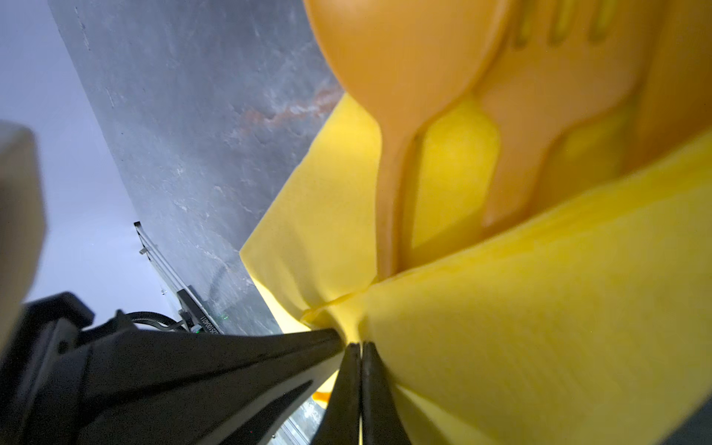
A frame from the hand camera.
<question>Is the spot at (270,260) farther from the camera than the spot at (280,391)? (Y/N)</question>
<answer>Y.</answer>
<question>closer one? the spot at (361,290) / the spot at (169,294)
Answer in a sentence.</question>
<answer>Of the spot at (361,290) and the spot at (169,294), the camera is closer to the spot at (361,290).</answer>
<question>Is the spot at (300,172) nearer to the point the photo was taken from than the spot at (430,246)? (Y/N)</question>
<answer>N.</answer>
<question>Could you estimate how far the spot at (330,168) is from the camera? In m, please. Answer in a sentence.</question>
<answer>The distance from the camera to the spot at (330,168) is 0.080 m.</answer>
